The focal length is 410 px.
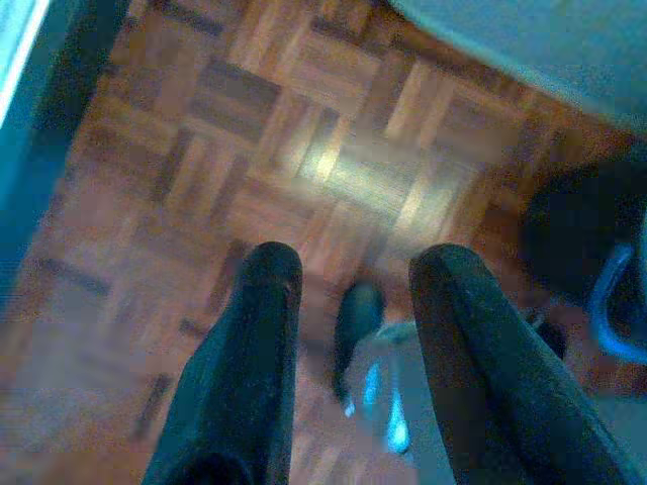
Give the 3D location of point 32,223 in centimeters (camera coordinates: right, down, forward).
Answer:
(-44.0, -2.6, 60.5)

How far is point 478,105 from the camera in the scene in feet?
2.027

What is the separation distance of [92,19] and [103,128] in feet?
0.480

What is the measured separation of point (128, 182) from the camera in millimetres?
613

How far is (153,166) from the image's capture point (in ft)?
2.010

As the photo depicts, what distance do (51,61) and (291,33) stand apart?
12.89 inches

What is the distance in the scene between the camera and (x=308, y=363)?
637 mm

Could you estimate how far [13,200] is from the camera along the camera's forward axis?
566mm

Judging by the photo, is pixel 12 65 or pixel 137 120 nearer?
pixel 12 65

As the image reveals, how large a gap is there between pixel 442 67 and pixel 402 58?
0.061m

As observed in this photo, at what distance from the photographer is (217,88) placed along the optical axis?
608 millimetres

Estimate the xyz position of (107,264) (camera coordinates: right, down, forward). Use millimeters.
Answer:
(-335, 35, 619)

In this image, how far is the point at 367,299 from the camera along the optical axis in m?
0.598

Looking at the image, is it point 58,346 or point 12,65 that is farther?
point 58,346

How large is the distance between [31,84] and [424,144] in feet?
1.785

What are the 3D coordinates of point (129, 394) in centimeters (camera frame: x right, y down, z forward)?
(-30.7, 23.8, 63.0)

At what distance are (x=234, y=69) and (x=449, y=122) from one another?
33.3 cm

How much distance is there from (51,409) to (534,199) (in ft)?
2.668

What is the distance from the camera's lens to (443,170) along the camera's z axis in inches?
24.55

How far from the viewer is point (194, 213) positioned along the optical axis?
0.617 metres
